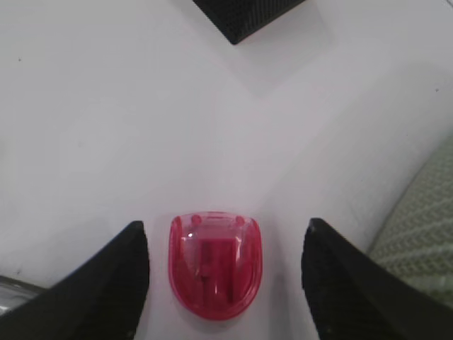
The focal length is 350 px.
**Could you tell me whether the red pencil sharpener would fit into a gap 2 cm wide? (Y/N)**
N

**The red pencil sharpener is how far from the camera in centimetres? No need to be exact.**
14 cm

